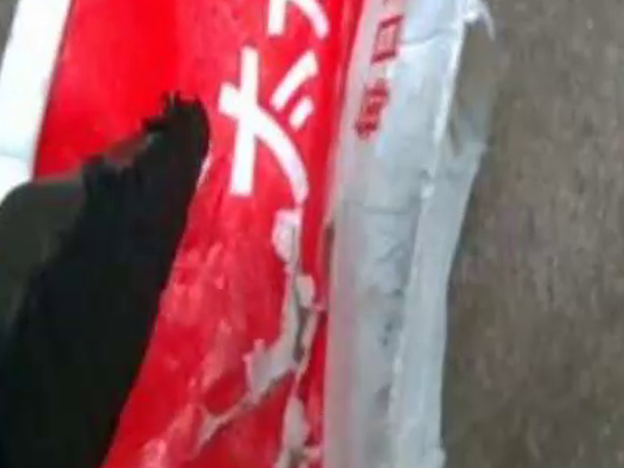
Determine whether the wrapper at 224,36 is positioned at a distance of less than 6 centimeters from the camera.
no
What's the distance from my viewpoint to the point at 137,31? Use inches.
5.9 inches
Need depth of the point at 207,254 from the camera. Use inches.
5.9 inches
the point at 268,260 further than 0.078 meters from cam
yes
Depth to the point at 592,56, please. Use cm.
19.6 centimeters
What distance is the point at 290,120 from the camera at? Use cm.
15.3 centimeters
